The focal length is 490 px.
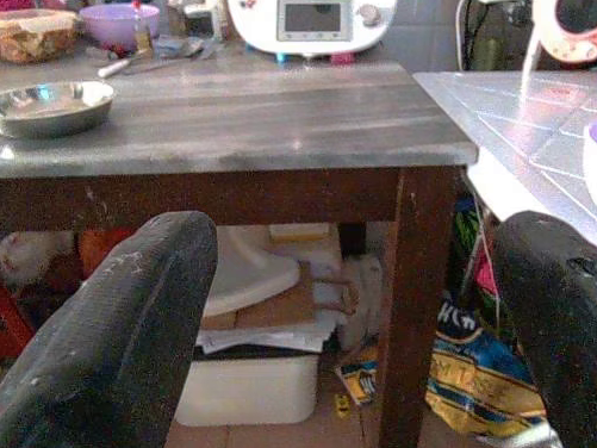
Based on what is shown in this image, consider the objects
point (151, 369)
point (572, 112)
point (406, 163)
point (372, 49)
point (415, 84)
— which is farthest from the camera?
point (372, 49)

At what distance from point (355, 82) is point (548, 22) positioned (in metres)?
0.309

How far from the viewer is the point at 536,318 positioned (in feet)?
0.263

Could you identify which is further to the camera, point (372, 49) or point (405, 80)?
point (372, 49)

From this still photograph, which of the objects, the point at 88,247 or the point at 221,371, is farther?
the point at 88,247

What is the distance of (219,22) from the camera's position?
37.31 inches

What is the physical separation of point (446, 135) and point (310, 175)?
141 mm

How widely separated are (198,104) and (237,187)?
16.5cm

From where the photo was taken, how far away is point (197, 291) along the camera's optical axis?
9.0 cm

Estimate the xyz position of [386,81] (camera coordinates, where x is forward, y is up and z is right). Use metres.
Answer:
(0.666, 0.200, 0.124)

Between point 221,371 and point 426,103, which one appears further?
point 221,371

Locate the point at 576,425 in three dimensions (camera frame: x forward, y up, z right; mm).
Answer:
(69, -30, 41)

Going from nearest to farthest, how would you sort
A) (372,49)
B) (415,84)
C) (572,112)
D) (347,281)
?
(572,112) → (415,84) → (372,49) → (347,281)

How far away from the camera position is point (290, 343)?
89.6 cm

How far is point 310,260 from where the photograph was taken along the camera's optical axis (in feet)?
3.375

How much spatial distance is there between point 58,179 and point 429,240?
374 mm

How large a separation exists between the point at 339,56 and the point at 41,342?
0.763 m

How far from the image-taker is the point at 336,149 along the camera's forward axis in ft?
1.459

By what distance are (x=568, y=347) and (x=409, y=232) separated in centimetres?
44.6

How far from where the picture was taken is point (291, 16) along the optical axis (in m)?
0.772

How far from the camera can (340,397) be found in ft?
3.506

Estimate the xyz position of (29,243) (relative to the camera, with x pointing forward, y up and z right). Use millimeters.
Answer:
(1057, -42, -578)

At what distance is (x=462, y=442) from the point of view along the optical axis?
3.165 feet
